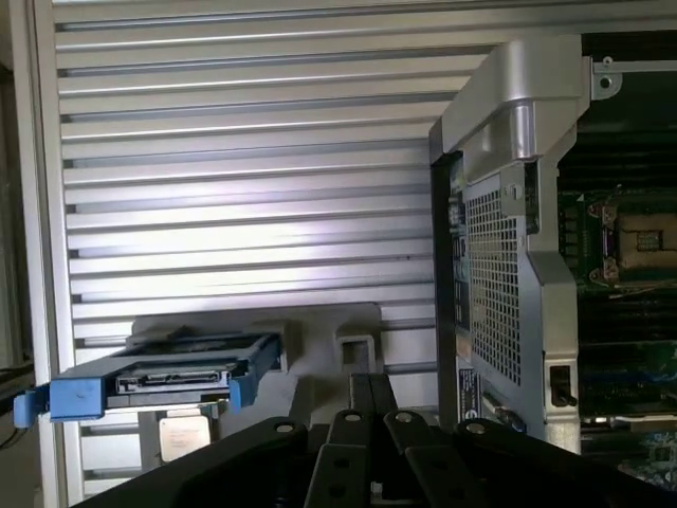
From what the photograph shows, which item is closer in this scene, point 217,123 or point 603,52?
point 603,52

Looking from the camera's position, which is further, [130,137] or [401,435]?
[130,137]

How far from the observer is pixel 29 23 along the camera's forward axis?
1.213 feet

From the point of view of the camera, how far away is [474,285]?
298 millimetres

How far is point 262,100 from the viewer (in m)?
0.363

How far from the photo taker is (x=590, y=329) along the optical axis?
0.341 m

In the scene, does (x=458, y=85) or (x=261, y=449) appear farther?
(x=458, y=85)

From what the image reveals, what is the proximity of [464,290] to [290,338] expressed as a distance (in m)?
0.147

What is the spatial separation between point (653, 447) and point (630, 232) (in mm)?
185

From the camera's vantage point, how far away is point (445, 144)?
0.304m

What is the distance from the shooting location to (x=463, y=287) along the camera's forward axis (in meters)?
0.324

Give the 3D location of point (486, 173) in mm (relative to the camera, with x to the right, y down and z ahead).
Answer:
(93, -54, 261)

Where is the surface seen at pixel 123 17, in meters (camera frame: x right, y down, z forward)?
(-0.191, -0.215, 0.366)

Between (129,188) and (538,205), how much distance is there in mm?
328

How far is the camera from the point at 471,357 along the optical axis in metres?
0.309

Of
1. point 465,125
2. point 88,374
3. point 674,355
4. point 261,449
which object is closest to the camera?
point 261,449

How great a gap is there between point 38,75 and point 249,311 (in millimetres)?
286

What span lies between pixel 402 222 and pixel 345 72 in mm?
140

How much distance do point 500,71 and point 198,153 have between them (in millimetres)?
260

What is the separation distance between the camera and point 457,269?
33.8cm

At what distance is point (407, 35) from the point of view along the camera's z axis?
0.361 metres

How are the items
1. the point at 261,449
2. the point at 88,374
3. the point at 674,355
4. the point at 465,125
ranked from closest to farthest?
the point at 261,449
the point at 88,374
the point at 465,125
the point at 674,355

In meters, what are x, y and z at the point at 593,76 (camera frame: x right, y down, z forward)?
(0.123, -0.087, 0.198)
